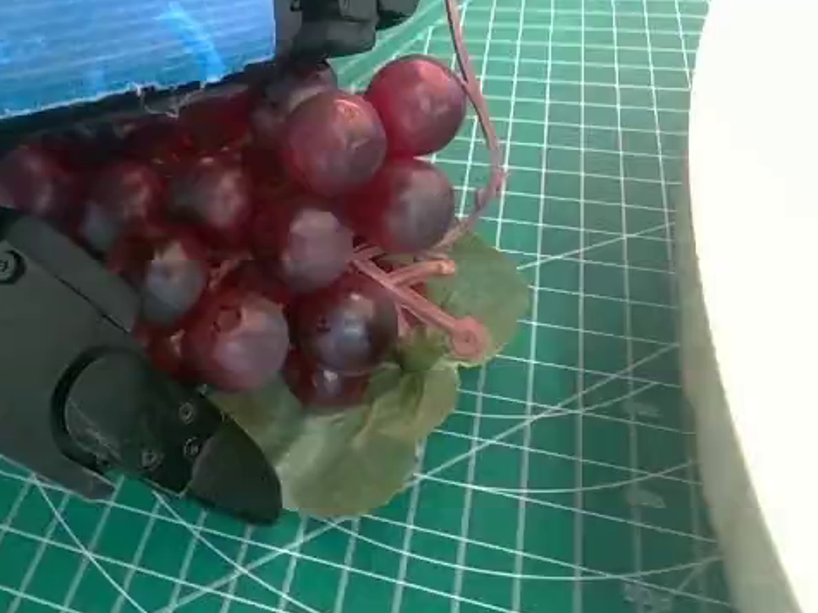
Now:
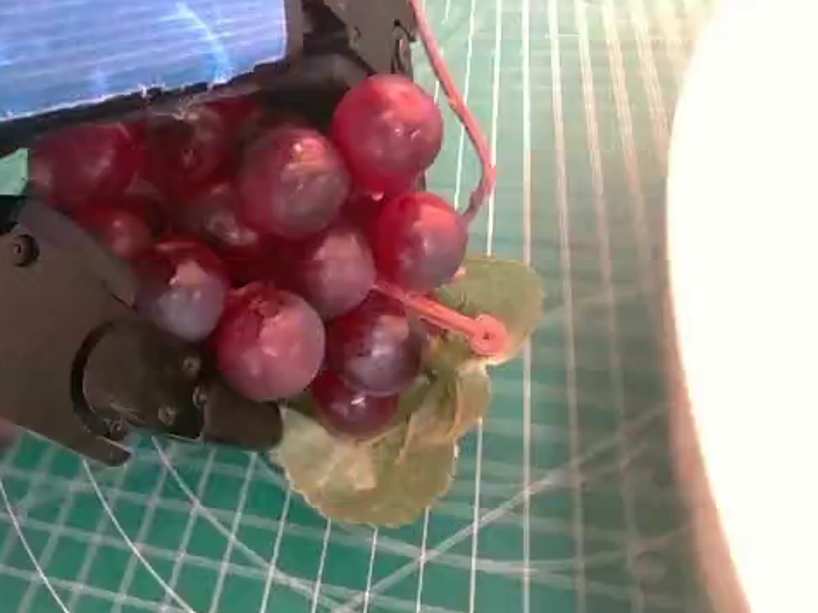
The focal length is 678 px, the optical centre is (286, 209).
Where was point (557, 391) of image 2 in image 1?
[564, 328]
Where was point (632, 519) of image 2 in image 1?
[635, 452]
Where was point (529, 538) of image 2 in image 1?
[527, 468]
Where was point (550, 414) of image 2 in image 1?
[556, 352]
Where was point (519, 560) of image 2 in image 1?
[516, 488]
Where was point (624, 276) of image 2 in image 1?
[641, 220]
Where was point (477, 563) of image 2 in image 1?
[472, 488]
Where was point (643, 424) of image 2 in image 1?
[651, 362]
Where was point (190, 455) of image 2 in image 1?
hidden
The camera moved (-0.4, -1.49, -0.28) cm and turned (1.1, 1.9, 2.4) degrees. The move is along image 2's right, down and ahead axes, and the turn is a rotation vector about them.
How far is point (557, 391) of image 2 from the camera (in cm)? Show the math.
In image 1: (564, 328)
Lens distortion: small
Corrected for the turn = (564, 328) rotated by (-1.1, -1.9, -2.4) degrees = (544, 329)
Parallax in y = 329 - 391 = -62 px
Pixels from centre = 329 - 209 = 120 px
Depth = (focal length * move down - pixels from centre * move ahead) / parallax = (678 * (-1.49) - 120 * (-0.28)) / (-62) = (-1010.22 - (-33.6)) / (-62) = -976.62 / (-62) = 15.8 cm
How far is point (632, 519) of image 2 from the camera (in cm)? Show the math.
In image 1: (635, 452)
Lens distortion: small
Corrected for the turn = (635, 452) rotated by (-1.1, -1.9, -2.4) degrees = (619, 448)
Parallax in y = 448 - 519 = -71 px
Pixels from centre = 448 - 209 = 239 px
Depth = (focal length * move down - pixels from centre * move ahead) / parallax = (678 * (-1.49) - 239 * (-0.28)) / (-71) = (-1010.22 - (-66.92)) / (-71) = -943.3 / (-71) = 13.3 cm
